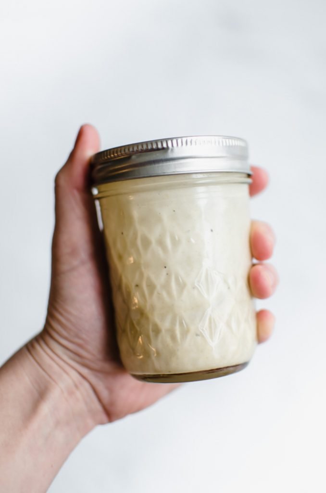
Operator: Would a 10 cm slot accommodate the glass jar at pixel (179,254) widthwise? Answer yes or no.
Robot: yes
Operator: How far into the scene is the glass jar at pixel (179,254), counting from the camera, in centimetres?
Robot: 39.1 cm
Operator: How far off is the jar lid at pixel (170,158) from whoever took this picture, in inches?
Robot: 15.2 in
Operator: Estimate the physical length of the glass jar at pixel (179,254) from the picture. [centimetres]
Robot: 10.6 cm
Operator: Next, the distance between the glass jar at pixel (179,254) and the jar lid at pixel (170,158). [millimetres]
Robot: 42 mm
